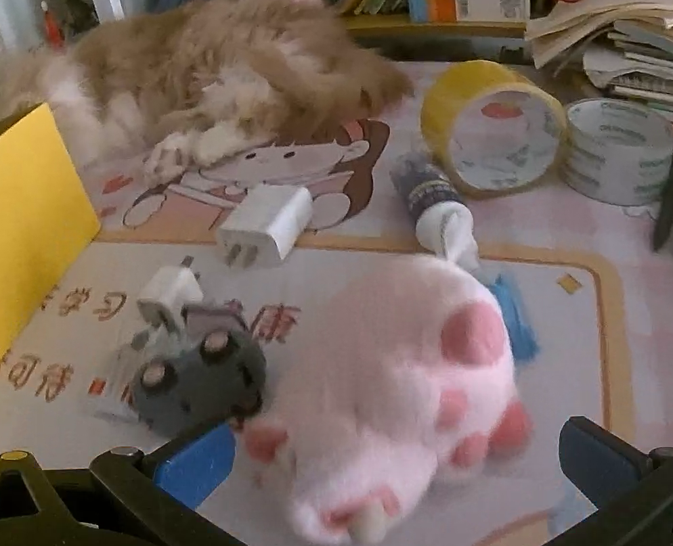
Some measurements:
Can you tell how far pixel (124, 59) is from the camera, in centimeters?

49 centimeters

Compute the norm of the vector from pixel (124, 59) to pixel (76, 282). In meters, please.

0.28 meters

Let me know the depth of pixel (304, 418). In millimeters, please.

158 millimeters

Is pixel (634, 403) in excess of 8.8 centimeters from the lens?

Yes

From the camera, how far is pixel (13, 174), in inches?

12 inches

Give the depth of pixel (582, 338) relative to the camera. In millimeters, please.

222 millimeters

